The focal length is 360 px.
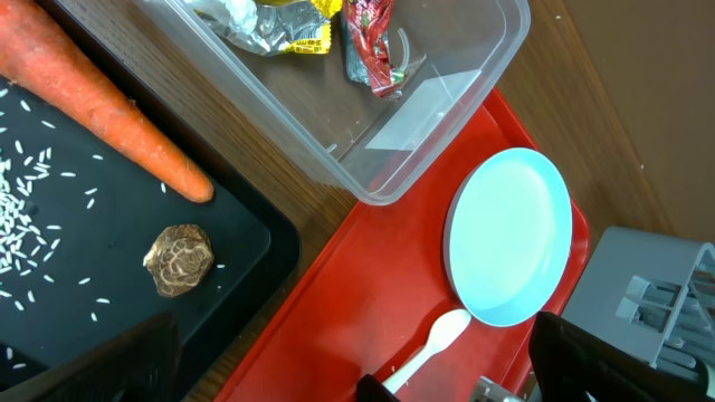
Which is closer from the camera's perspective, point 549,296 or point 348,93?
point 348,93

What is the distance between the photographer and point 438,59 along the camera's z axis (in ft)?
1.01

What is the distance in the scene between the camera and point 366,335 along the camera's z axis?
0.32 m

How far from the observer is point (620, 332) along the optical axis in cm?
40.5

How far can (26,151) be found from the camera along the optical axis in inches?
7.98

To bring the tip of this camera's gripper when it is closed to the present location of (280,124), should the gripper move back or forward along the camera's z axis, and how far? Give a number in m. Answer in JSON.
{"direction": "forward", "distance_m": 0.094}

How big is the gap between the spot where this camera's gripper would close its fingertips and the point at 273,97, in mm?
122

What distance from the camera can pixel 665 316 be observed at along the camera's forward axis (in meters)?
0.39

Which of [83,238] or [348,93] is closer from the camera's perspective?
[83,238]

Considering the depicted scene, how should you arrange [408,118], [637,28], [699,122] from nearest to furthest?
[408,118] → [637,28] → [699,122]

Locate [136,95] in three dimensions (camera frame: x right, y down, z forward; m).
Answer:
(-0.127, -0.061, 0.205)

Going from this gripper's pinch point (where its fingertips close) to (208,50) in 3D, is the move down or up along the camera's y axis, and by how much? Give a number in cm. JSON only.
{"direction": "up", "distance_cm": 10.5}

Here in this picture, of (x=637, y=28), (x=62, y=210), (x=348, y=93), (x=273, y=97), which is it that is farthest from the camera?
(x=637, y=28)

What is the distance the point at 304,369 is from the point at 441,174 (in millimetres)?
210

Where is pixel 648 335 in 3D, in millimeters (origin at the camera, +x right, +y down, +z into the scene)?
(313, 144, 386)

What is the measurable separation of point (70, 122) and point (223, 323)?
0.16 metres

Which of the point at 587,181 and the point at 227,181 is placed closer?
the point at 227,181

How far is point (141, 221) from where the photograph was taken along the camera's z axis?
0.23 meters

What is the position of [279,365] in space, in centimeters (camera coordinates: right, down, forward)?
(-6.2, 12.8, 28.2)

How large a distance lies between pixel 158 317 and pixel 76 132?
18.7 cm

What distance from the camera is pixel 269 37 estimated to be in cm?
24.8

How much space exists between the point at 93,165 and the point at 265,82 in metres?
0.12

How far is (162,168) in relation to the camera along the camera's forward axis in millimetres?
218

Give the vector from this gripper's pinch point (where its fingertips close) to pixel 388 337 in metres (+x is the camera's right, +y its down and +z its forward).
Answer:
(0.028, 0.090, 0.234)

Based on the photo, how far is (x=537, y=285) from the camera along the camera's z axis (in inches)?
16.19

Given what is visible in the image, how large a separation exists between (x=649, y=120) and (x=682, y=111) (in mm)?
37

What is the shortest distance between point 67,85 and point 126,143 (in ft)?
0.12
